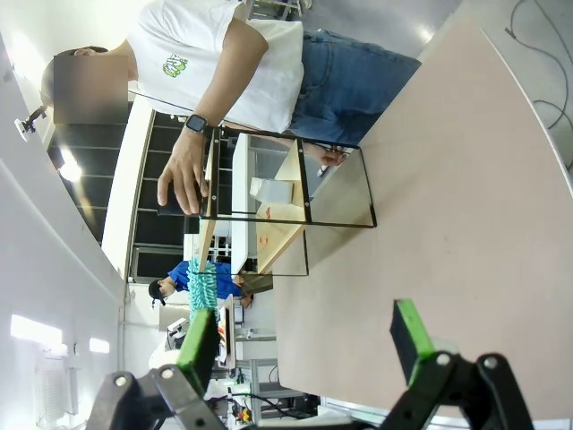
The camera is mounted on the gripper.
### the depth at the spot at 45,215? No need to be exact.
Somewhere near 2.3 m.

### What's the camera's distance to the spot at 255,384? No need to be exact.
It's about 2.2 m away.

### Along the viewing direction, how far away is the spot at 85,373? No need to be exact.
The depth is 3.1 m.

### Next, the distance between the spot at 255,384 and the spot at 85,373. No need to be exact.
Looks like 2.5 m.

